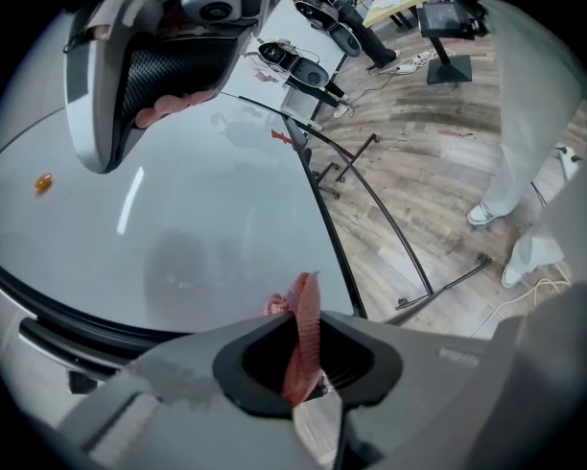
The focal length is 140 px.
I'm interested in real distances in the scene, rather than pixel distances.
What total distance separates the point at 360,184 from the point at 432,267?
785 millimetres

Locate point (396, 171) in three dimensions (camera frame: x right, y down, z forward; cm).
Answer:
(69.2, -43.6, 81.0)

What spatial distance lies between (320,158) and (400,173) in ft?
3.45

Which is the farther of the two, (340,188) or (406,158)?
(340,188)

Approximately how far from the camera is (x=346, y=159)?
83.5cm

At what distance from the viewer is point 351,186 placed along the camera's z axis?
3.761 feet

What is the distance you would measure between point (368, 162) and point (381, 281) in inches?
35.88

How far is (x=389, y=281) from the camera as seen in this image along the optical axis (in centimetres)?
74.4

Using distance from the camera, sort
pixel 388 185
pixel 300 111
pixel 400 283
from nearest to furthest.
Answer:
pixel 400 283 < pixel 388 185 < pixel 300 111

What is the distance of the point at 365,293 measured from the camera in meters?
0.86

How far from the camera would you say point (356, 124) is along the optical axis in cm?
121.6

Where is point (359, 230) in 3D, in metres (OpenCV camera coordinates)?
(0.484, -0.033, 1.011)

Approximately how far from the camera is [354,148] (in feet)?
3.91

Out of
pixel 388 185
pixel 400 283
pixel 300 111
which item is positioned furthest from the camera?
pixel 300 111

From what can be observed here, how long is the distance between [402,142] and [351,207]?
630mm

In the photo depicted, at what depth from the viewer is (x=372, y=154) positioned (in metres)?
1.00

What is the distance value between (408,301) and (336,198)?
99.4cm

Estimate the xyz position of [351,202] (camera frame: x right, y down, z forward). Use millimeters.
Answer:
(470, -263, 1116)

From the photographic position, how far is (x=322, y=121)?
1817 mm

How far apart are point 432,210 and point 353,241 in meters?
0.56

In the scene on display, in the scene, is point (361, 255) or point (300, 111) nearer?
point (361, 255)

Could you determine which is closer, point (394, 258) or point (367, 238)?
point (394, 258)

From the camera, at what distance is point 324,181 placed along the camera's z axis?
1.48 metres
